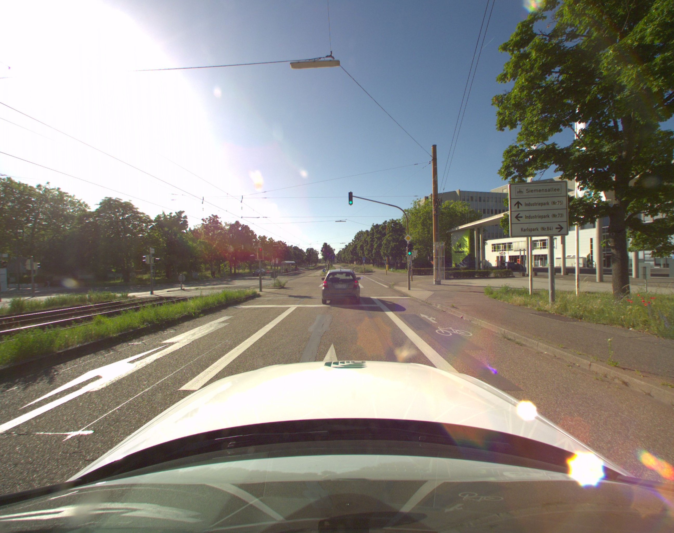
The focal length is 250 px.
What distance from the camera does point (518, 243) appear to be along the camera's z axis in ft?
223

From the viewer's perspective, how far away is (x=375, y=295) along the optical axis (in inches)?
568

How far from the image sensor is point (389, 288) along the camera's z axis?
1873 cm

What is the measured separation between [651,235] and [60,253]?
62429 mm

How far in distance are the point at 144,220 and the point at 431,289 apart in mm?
45168

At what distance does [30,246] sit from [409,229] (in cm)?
6495

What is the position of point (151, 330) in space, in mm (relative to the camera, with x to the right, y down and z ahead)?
(-4875, 1660, 6451)

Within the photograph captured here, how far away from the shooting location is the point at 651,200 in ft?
28.2

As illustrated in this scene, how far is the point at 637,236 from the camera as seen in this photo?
9517 mm

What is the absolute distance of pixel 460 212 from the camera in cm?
4870

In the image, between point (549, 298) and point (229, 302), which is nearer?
point (229, 302)

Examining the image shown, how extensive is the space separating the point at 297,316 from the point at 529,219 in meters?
8.33

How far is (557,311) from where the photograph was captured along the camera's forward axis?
7773 millimetres

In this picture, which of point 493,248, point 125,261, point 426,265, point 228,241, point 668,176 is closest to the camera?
point 668,176

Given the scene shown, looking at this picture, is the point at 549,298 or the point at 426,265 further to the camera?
the point at 426,265

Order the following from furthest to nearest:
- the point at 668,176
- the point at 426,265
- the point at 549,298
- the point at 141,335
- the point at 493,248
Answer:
the point at 493,248, the point at 426,265, the point at 549,298, the point at 668,176, the point at 141,335

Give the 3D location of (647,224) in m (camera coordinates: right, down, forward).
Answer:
(10.94, -1.43, 9.03)

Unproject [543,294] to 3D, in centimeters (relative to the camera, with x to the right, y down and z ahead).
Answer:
(1095, 160, 1370)

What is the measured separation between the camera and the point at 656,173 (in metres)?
7.72

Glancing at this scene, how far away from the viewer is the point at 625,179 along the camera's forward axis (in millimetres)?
8911

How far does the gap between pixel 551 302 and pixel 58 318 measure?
1962cm

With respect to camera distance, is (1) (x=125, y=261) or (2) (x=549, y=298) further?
(1) (x=125, y=261)

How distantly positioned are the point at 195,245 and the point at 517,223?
49.6 m
